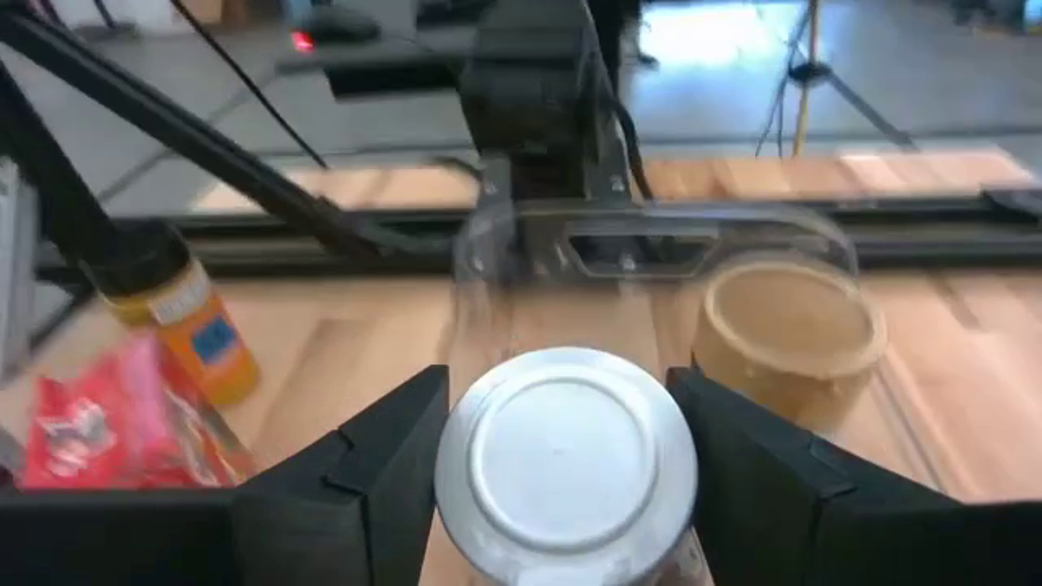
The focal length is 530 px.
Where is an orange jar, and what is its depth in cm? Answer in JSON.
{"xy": [150, 277], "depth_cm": 25.9}
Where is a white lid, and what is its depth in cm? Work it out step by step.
Location: (565, 472)
Opposite edges: (437, 466), (696, 466)
Apparent span = 696 - 437 = 259 px
Physical span: about 4.3 cm
Depth = focal length * physical span / apparent span = 530 * 4.3 / 259 = 8.8 cm
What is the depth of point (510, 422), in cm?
9.4
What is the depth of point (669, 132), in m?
2.538
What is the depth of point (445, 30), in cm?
71.2
